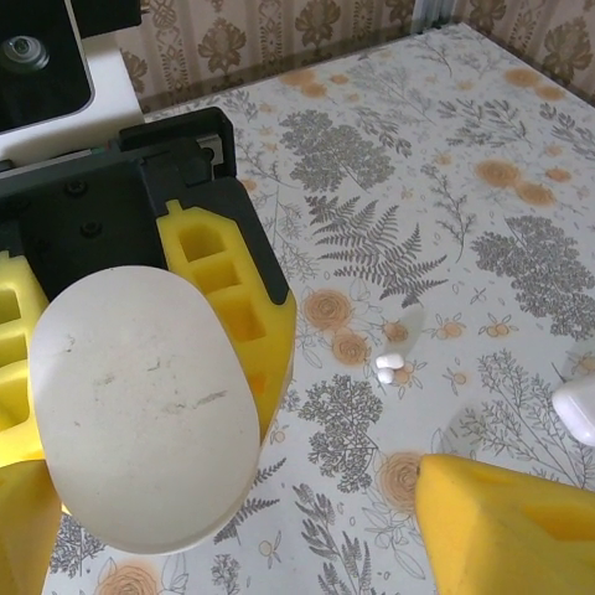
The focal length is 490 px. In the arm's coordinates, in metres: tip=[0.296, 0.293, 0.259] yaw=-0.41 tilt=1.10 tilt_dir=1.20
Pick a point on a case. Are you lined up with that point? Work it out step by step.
Case: pixel (148, 409)
Where the gripper would land if it went straight down: (237, 481)
Offset right in the image: about -0.015 m
Offset up in the image: about 0.010 m
Image right, in the arm's axes = (cos(yaw), sin(yaw)) = (cos(-0.41), sin(-0.41)) = (0.917, -0.399)
Image up, in the arm's axes = (-sin(yaw), cos(yaw)) = (0.399, 0.917)
Move = offset right * image right + offset up * image up = -0.015 * (0.917, -0.399) + 0.010 * (0.399, 0.917) = (-0.010, 0.015) m
Goal = tip + move = (0.296, 0.293) + (-0.010, 0.015) = (0.286, 0.308) m
Length of the move = sqrt((-0.010)^2 + 0.015^2) = 0.018 m
Lined up (within 0.02 m)? 0.018 < 0.02, so yes
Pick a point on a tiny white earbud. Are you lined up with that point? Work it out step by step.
Tiny white earbud: pixel (389, 363)
Where the gripper would land if it went straight down: (237, 481)
Offset right in the image: about 0.098 m
Offset up in the image: about 0.151 m
Image right, in the arm's axes = (cos(yaw), sin(yaw)) = (cos(-0.41), sin(-0.41)) = (0.917, -0.399)
Image up, in the arm's axes = (-sin(yaw), cos(yaw)) = (0.399, 0.917)
Move = offset right * image right + offset up * image up = 0.098 * (0.917, -0.399) + 0.151 * (0.399, 0.917) = (0.150, 0.099) m
Goal = tip + move = (0.296, 0.293) + (0.150, 0.099) = (0.446, 0.392) m
Length of the move = sqrt(0.150^2 + 0.099^2) = 0.180 m
Lined up (within 0.02 m)? 0.180 >= 0.02, so no
